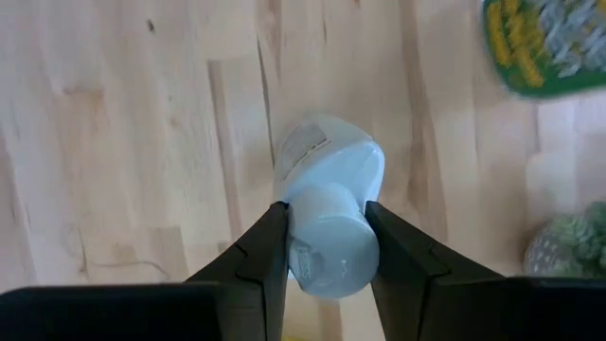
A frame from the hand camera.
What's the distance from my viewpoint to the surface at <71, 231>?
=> 26.9 centimeters
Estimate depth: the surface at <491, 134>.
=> 26.5 centimeters
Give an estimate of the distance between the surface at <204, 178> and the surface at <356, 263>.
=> 20.7 centimeters
